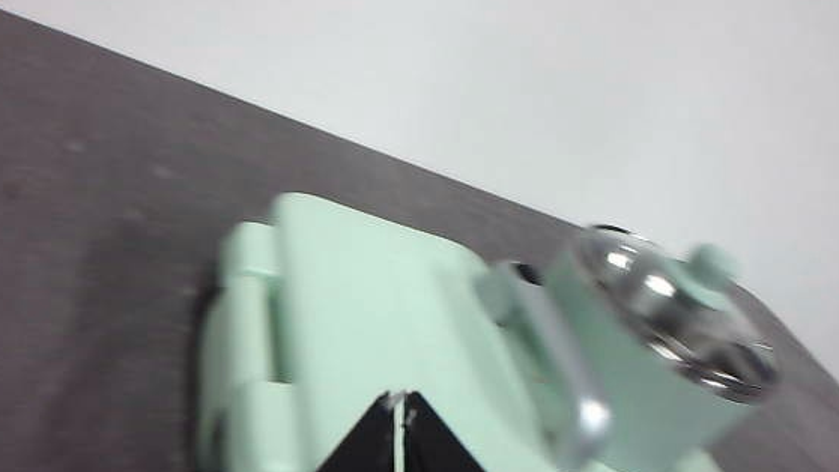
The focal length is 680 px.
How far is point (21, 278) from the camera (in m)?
0.388
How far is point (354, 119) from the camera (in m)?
0.781
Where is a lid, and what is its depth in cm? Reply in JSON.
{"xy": [677, 304], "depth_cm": 43.6}
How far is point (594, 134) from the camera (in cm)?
86.1
